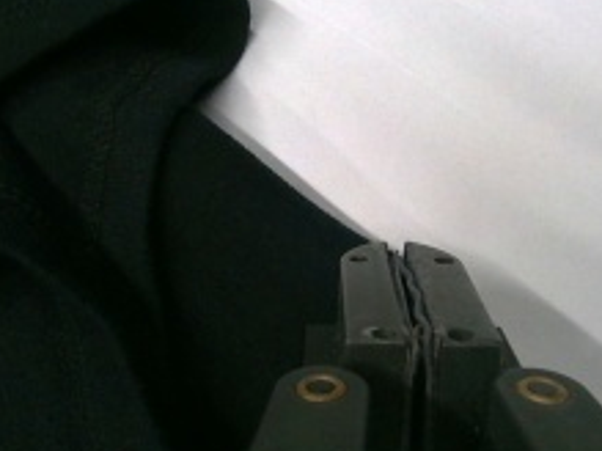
Q1. How far is pixel <416, 301> located from pixel <158, 31>? (Unit: millimeters)
A1. 83

Q2. Let me know the depth of pixel <15, 37>. (Unit: millimeters)
A2. 108

Q3. Distance of pixel <158, 31> from the lens? (Unit: millimeters)
A3. 130

Q4. Next: pixel <160, 149> or pixel <336, 433>, which is closer to the camera?
A4. pixel <336, 433>

Q5. distance camera pixel <416, 301>
(Unit: millimeters)
A5. 86

Q6. More than 70 mm between the camera and pixel <125, 336>? Yes or no?
A6. yes

